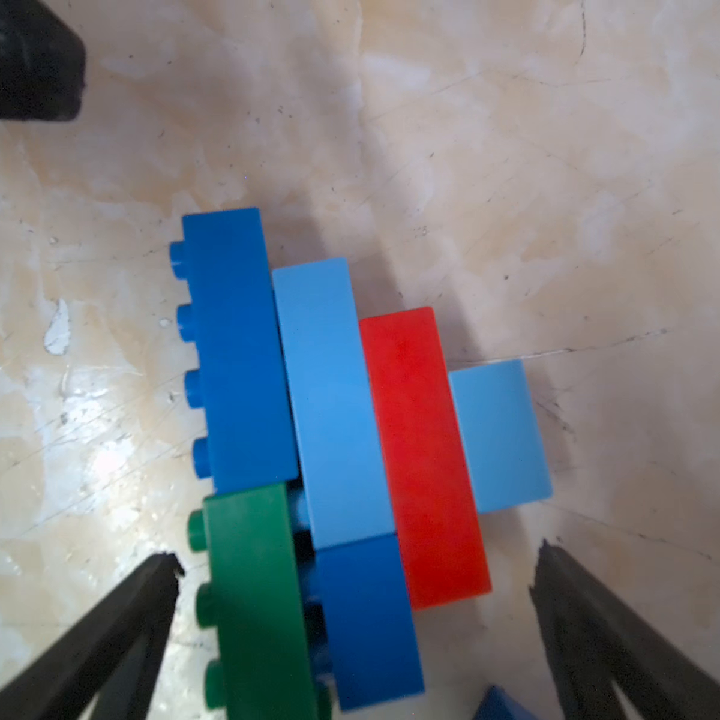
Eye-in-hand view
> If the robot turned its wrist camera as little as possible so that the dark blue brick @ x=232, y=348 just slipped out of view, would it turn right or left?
right
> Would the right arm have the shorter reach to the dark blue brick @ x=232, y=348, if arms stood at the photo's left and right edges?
no
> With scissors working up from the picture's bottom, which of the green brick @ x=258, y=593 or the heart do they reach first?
the green brick
